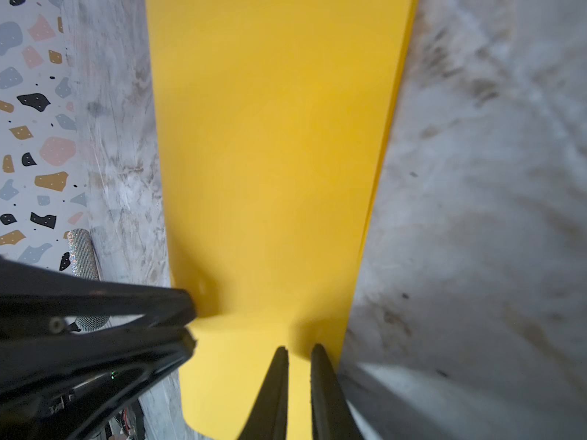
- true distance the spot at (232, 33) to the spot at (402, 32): 0.055 m
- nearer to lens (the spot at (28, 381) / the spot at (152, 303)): the spot at (28, 381)
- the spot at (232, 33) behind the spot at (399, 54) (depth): 0.023 m
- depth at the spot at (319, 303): 0.090 m
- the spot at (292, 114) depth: 0.076 m
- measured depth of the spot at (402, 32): 0.059 m
